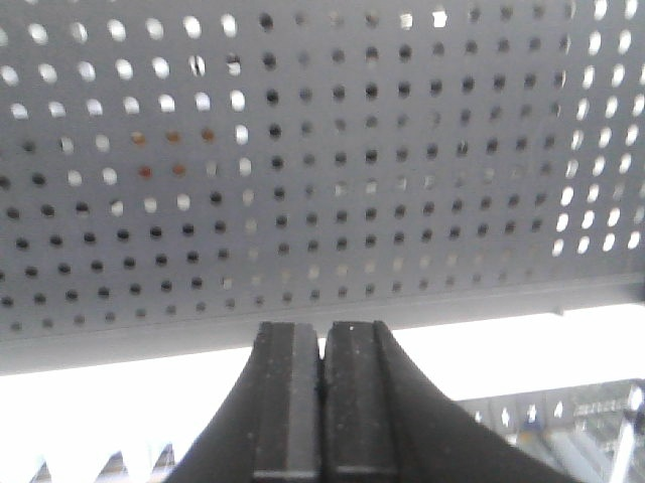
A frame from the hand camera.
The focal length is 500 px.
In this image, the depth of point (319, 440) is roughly 0.073 m.
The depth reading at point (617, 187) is 0.279 m.
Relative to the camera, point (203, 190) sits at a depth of 0.247 m.
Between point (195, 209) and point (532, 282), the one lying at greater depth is point (532, 282).
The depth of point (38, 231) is 0.246 m.
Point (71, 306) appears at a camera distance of 0.263 m.
